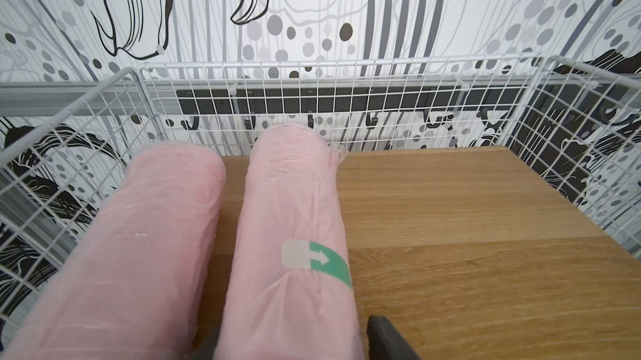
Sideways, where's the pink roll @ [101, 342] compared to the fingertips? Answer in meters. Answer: About 0.054 m to the left, I think.
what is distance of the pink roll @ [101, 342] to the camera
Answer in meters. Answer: 0.067 m.
